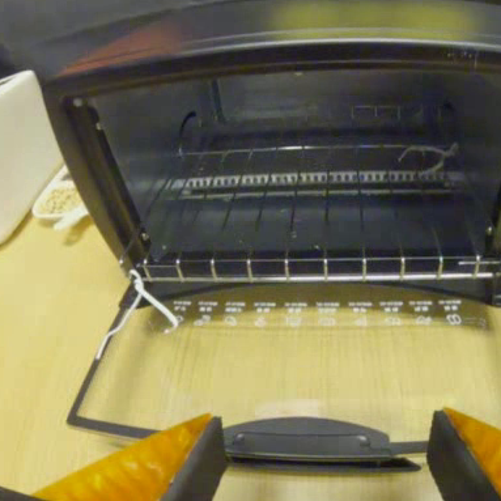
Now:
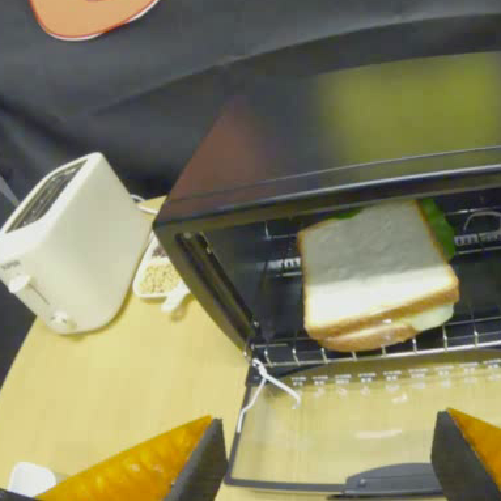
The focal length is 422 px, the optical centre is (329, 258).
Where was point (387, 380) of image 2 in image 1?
[289, 311]
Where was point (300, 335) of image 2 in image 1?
[193, 254]
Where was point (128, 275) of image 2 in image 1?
[32, 195]
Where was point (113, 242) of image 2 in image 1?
[23, 159]
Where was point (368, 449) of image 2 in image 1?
[258, 394]
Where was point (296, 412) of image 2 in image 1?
[174, 342]
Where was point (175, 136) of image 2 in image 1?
hidden
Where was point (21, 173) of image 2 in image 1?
out of view
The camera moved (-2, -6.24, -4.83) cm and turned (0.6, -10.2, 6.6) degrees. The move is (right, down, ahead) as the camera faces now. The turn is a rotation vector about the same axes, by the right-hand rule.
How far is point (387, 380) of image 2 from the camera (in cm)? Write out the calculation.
In image 1: (289, 311)
Lens distortion: too large to triangulate
Depth ~ 33.3 cm
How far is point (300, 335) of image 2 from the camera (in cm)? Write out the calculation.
In image 1: (193, 254)
Lens distortion: too large to triangulate
Depth ~ 32.8 cm
